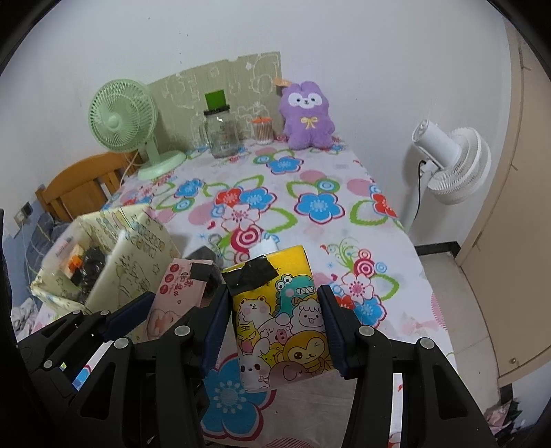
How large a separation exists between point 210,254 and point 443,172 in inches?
27.31

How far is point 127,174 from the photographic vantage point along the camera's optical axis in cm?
66.7

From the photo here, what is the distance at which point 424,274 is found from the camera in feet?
0.715

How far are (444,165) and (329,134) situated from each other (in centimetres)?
39.2

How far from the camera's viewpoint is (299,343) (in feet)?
0.294

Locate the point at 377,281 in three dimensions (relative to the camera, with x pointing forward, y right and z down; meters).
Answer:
(0.224, 0.122, 0.052)

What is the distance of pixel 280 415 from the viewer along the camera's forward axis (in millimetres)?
136

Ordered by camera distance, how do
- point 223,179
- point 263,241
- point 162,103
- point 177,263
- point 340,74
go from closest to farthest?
point 177,263
point 263,241
point 223,179
point 340,74
point 162,103

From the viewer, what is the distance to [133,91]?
33.3 cm

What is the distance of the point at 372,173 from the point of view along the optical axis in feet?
2.347

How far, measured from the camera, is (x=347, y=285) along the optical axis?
0.228m

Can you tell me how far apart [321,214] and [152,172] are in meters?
0.500

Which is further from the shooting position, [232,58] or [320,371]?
[232,58]

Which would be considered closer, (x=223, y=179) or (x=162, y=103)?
(x=223, y=179)

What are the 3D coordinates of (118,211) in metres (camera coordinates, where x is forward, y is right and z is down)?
(0.232, -0.211, -0.034)

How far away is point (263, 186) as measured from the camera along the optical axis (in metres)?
0.400

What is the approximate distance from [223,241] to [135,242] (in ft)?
0.439
